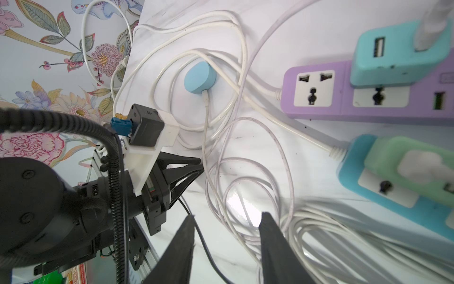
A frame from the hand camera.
Input: Which wording, closer to or farther from, turns 'the purple power strip near (343, 98) is ___ the lens than the teal USB adapter' into an incorrect statement?
[a] closer to [b] farther from
Output: [a]
Input: With the camera turning leftward, would whatever is at the centre of the current view leave the shot earlier or later than the teal strip near (392, 191)?
[a] later [b] earlier
Output: [a]
Input: With depth measured from the camera, does `depth(the teal USB adapter) > depth(the purple power strip near (343, 98))` hold?
[a] no [b] yes
Output: [a]
